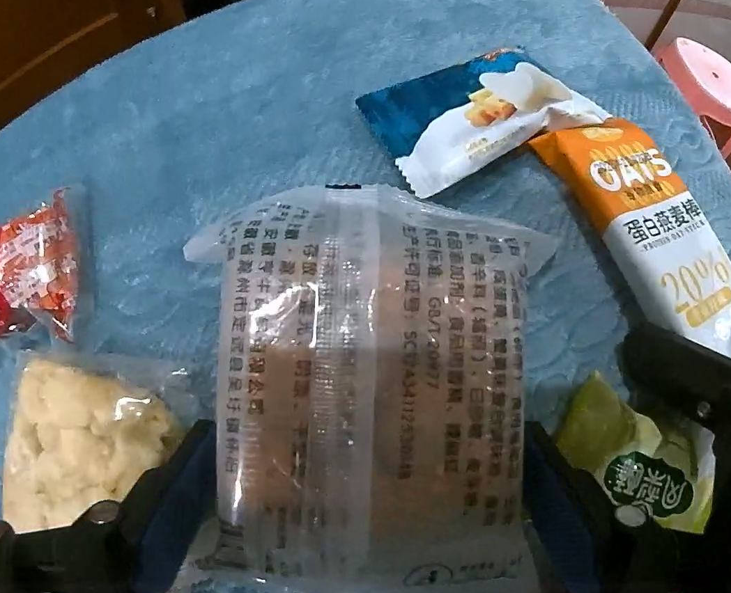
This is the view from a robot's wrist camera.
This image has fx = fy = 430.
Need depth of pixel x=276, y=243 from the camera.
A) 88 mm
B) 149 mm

A

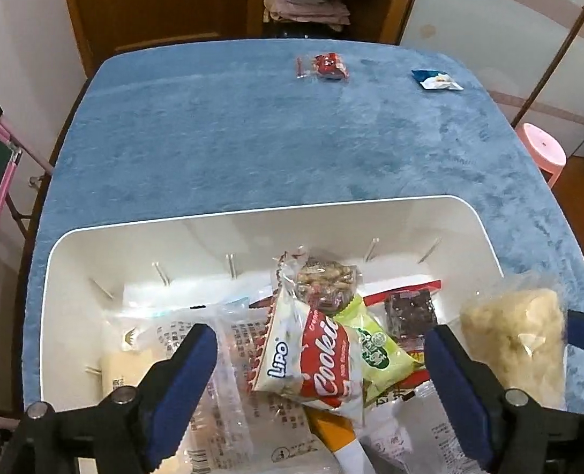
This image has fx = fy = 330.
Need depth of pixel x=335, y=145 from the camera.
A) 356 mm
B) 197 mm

A

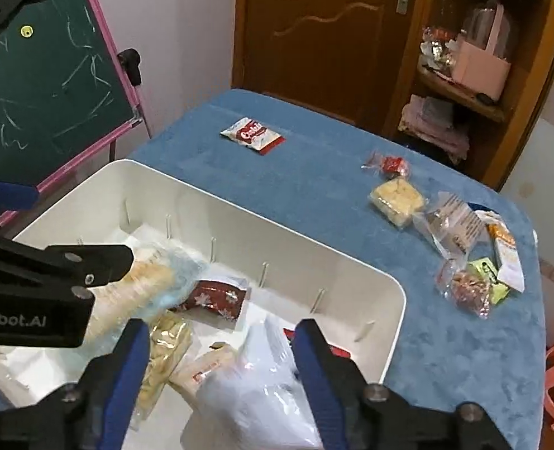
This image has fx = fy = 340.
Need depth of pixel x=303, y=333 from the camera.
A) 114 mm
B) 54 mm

A

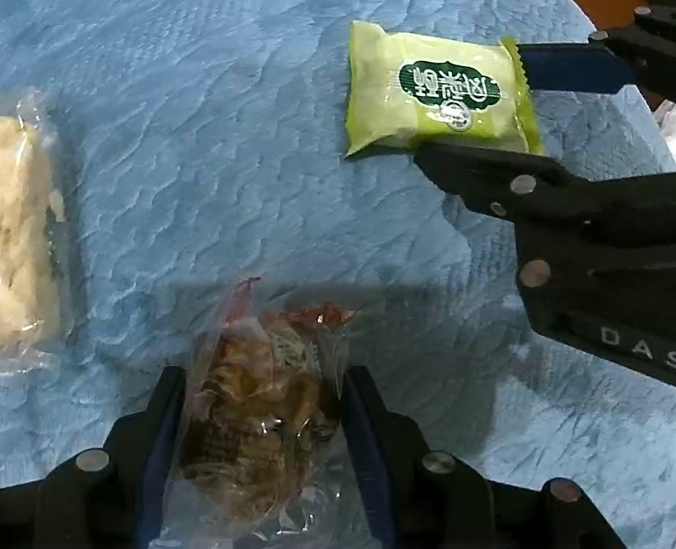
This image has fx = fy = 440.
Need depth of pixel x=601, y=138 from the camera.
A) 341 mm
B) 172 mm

B

